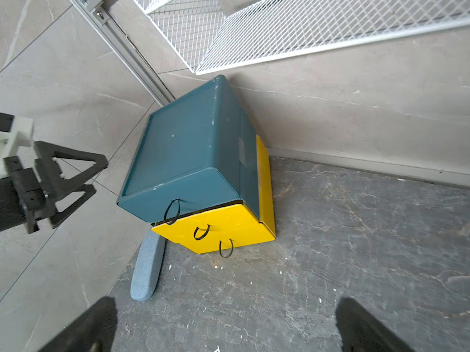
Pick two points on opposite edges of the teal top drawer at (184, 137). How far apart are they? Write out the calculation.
Actual size: about 20.3 cm
Edges: (182, 96), (189, 213)
Size in the image = sqrt((189 - 182)^2 + (213 - 96)^2) = 117 px
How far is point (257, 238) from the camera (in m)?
0.425
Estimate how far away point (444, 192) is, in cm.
33.9
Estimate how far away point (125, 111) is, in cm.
60.0
